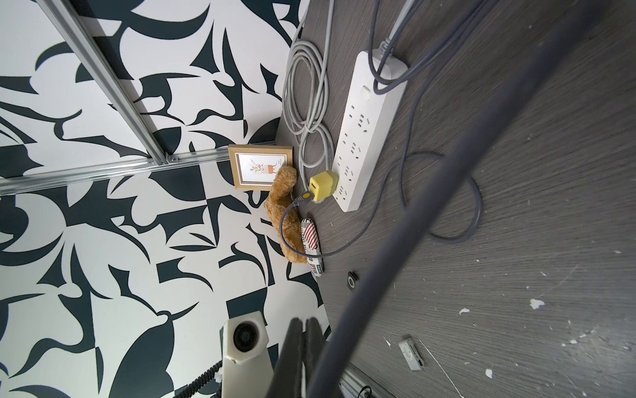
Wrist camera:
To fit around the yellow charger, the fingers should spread 55 mm.
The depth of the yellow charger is 380 mm.
